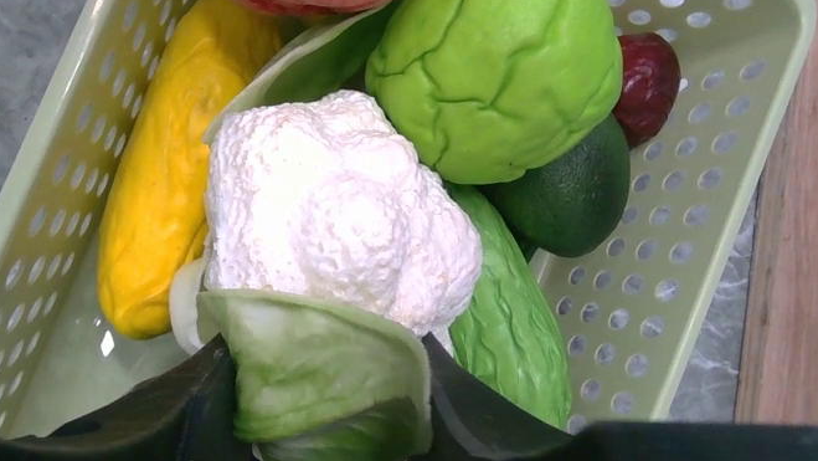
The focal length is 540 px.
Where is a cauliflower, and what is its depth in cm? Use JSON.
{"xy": [340, 226], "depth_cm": 11.5}
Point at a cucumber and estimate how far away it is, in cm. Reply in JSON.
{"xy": [505, 333], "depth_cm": 17.8}
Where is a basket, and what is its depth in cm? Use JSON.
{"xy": [26, 392], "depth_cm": 20.0}
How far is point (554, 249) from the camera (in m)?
0.21
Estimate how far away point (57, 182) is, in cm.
14.1
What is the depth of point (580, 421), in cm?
20.7
